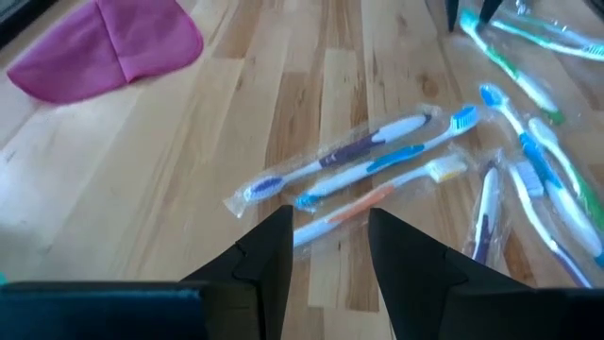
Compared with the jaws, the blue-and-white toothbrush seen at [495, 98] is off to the right.
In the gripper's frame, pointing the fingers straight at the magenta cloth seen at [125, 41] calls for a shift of 21.2 cm to the left and 7.8 cm up.
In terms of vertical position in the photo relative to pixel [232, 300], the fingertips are further up.
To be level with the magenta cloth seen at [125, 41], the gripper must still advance 27.3 cm.
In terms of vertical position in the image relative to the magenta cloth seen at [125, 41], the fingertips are further down.
